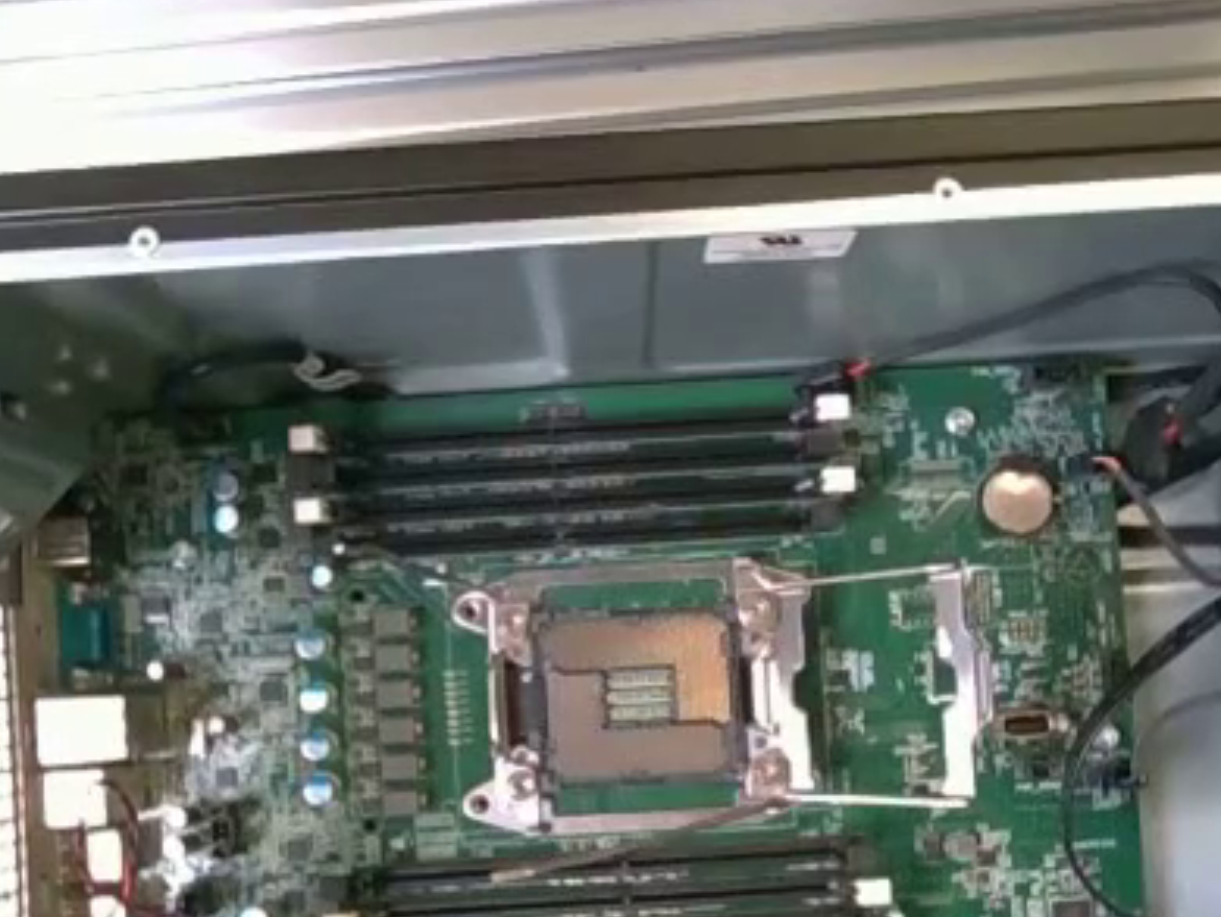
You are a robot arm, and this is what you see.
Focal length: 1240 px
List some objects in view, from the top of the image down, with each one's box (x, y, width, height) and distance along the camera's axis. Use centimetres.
- black RAM slot: [357, 410, 488, 59]; 35.9 cm
- black RAM slot: [341, 501, 501, 56]; 35.8 cm
- metal bracket: [930, 566, 66, 232]; 35.7 cm

